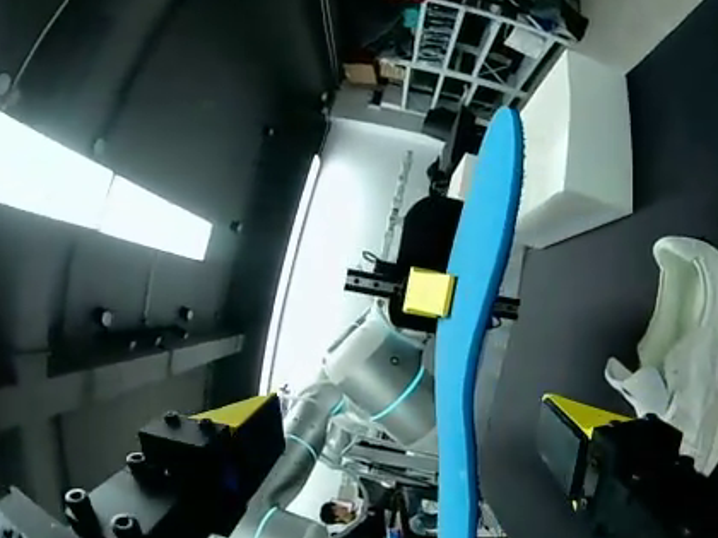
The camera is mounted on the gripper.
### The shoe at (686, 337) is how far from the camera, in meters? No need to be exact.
about 0.2 m

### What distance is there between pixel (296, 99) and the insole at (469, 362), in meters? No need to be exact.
about 5.7 m

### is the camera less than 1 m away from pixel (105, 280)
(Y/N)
N

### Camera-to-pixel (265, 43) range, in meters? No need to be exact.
about 3.7 m

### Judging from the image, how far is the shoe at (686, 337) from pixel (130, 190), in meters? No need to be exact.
about 2.0 m

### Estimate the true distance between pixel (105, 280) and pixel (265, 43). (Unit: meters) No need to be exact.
about 3.2 m

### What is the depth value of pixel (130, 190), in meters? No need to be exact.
about 1.5 m

